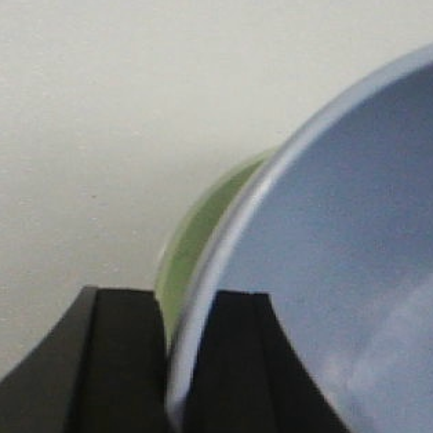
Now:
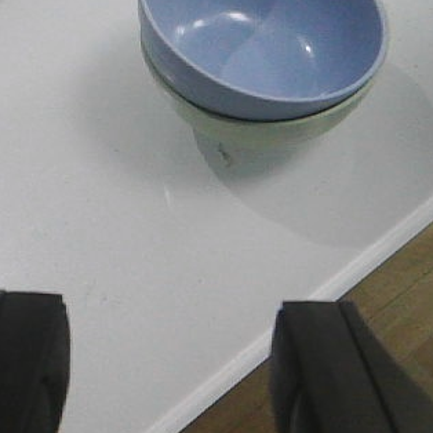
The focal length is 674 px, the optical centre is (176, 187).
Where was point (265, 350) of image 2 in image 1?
out of view
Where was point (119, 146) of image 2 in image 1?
hidden
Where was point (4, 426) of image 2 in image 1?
on the gripper
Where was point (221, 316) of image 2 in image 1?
out of view
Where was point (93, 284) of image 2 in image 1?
out of view
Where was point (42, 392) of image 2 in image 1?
on the gripper
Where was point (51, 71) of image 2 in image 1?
out of view
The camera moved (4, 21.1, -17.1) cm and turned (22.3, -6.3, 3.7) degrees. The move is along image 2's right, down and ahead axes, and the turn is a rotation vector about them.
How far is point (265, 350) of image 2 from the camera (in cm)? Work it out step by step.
Same point in image 1: out of view, so can't triangulate
Depth by eye: about 33.1 cm
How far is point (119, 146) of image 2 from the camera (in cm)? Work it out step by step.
Same point in image 1: hidden, so can't triangulate
Depth by eye: about 39.8 cm
